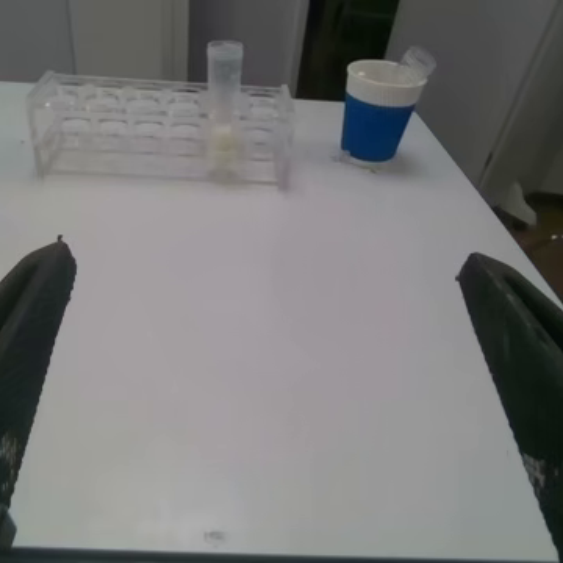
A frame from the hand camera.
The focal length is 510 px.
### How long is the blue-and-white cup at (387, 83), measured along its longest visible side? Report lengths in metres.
It measures roughly 0.100 metres.

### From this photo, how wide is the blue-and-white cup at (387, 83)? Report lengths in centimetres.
Approximately 6.5 centimetres.

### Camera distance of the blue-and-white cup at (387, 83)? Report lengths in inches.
20.3 inches.

